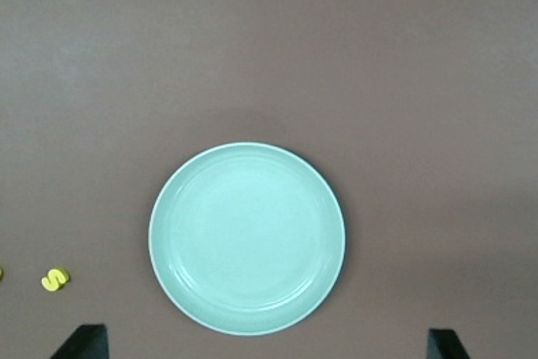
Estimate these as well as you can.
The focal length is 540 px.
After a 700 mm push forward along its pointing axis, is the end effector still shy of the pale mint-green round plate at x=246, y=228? No
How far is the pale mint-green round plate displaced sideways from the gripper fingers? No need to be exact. 50 mm left
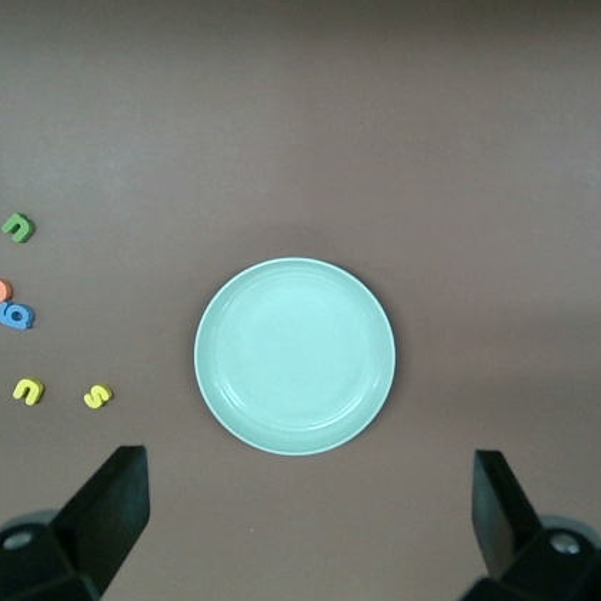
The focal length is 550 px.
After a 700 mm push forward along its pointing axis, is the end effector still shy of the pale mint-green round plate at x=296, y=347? No
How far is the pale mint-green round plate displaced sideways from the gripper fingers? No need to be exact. 42 mm left
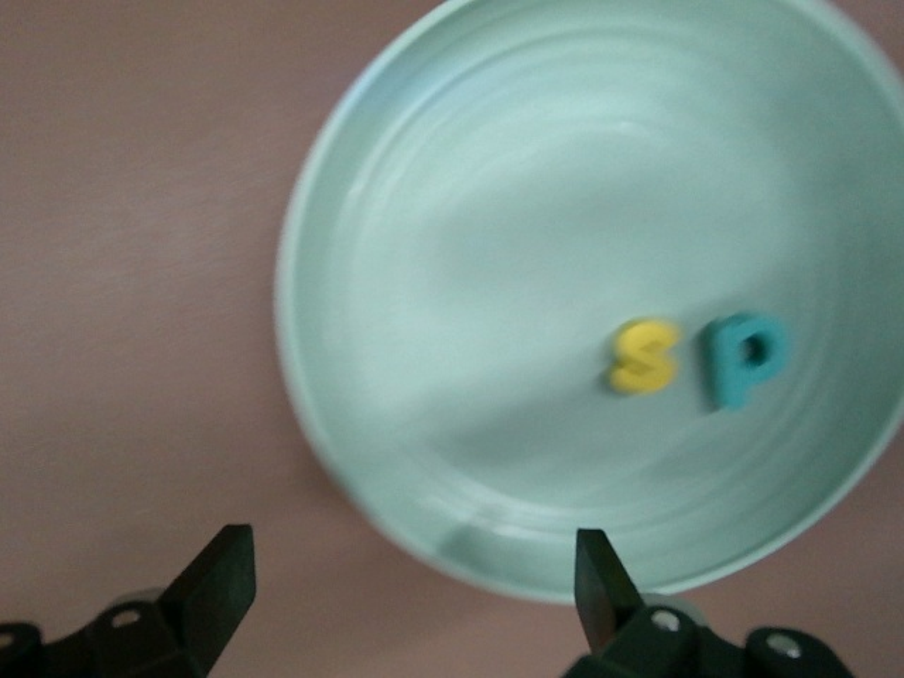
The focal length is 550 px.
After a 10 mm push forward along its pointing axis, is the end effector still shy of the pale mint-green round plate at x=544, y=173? Yes
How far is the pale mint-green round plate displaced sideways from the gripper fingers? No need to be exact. 40 mm right
